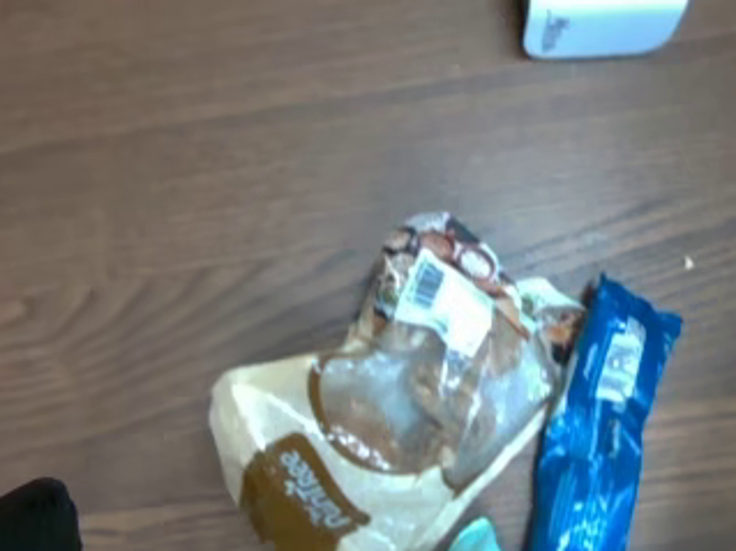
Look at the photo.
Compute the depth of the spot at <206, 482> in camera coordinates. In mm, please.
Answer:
428 millimetres
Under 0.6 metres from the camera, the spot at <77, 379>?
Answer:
Yes
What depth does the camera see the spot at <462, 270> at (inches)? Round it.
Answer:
16 inches
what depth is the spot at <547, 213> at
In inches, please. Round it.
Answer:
17 inches
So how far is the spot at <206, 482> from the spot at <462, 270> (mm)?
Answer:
183 millimetres
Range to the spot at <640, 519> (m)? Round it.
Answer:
0.41 metres
